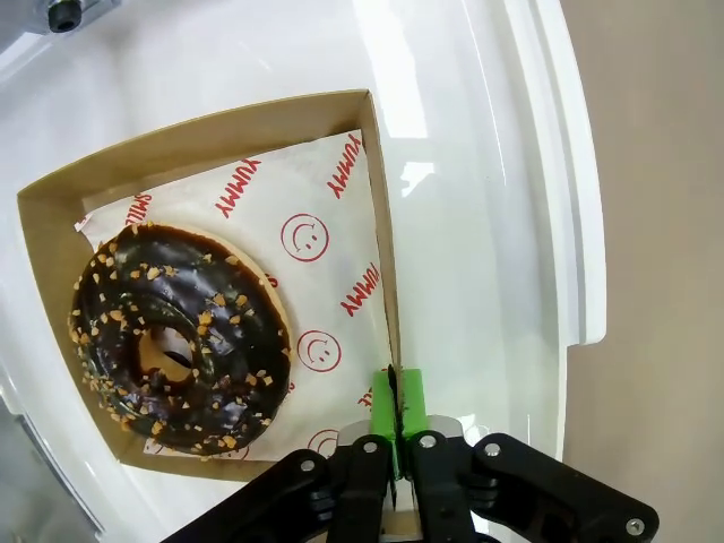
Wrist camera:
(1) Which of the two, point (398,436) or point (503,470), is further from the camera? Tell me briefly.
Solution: Probably point (398,436).
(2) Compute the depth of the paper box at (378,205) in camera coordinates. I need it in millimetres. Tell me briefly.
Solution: 133 mm from the camera.
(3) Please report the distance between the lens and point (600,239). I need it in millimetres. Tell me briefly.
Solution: About 119 mm from the camera.
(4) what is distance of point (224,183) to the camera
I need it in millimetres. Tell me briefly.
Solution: Roughly 141 mm.
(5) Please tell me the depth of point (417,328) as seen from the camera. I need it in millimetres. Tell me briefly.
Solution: Roughly 152 mm from the viewpoint.
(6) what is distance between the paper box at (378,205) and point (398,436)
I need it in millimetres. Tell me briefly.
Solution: About 75 mm apart.
